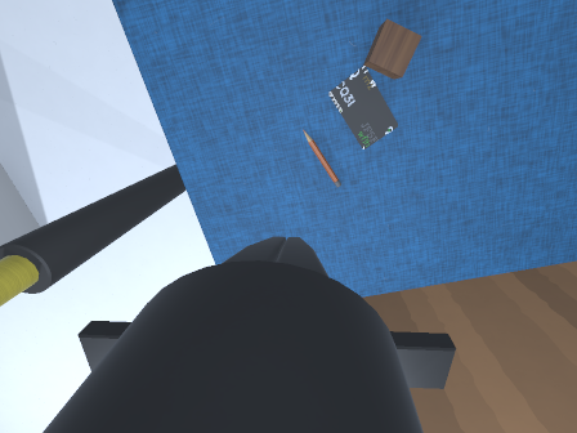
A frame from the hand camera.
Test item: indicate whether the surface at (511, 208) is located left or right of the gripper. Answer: right
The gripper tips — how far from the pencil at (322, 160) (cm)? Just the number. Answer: 29.7
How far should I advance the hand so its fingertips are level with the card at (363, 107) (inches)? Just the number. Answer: 11.9
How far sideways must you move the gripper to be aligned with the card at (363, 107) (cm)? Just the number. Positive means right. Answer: +7.4
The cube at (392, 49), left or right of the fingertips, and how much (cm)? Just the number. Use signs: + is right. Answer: +9.4
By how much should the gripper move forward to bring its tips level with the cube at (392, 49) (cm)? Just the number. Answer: 26.2
